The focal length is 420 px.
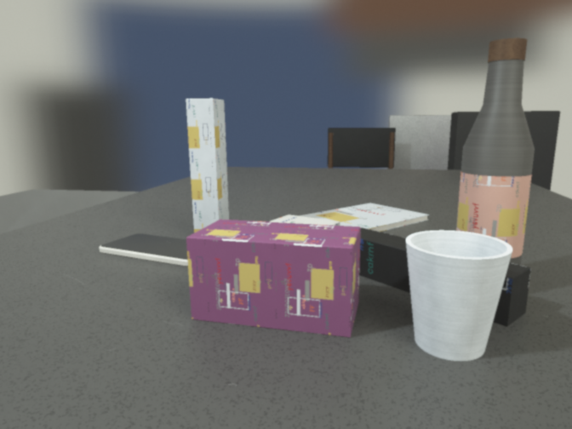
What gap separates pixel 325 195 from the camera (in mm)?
937

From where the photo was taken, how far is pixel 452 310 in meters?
0.274

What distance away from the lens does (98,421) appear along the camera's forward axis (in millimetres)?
236

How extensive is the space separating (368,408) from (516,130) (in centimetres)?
26.5

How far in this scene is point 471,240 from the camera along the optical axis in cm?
31.6

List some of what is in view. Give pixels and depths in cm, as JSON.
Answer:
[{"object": "book", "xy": [371, 216], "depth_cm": 68.3}, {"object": "bottle", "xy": [499, 154], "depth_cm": 35.6}, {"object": "phone", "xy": [149, 248], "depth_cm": 52.7}, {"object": "cup", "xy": [454, 290], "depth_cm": 26.9}]

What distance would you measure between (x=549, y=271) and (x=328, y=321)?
28.8cm

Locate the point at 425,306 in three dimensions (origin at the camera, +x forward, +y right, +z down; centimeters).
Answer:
(28.7, 9.7, 6.4)

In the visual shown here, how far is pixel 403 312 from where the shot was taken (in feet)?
1.180

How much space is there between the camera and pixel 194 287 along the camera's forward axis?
0.346 metres

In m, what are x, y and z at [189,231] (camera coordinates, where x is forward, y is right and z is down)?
(0.638, -0.147, 0.027)

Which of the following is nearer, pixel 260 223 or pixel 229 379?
pixel 229 379

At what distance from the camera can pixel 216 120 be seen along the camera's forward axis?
55.1cm

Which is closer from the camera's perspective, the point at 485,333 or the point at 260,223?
the point at 485,333

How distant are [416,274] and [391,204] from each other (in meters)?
0.554

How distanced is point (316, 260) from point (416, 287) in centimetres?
7.5

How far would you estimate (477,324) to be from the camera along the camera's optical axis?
27.6 centimetres

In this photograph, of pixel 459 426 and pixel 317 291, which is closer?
pixel 459 426
